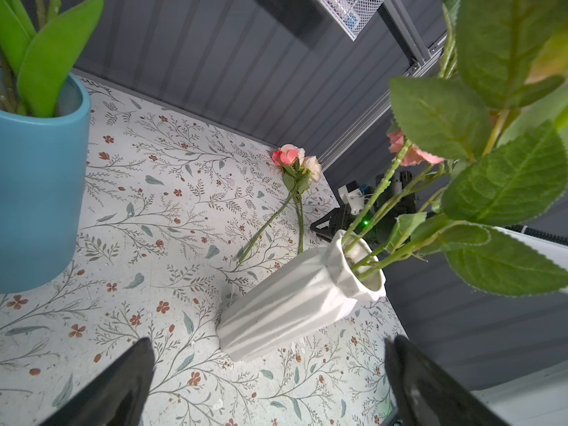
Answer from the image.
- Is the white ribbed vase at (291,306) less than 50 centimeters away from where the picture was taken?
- yes
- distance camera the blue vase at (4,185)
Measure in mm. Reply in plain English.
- The z-distance from the camera to the blue vase at (4,185) is 145 millimeters.
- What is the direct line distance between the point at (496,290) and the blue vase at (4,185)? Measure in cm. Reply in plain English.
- Going straight from the point at (496,290) to the blue vase at (4,185) covers 29.4 centimeters.
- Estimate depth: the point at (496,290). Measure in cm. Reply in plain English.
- The camera sees the point at (496,290) at a depth of 12.6 centimeters.
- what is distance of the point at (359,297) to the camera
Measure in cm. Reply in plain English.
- The point at (359,297) appears at a camera distance of 22.8 centimeters.
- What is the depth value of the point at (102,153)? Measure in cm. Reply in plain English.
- In camera coordinates, the point at (102,153) has a depth of 38.4 centimeters.
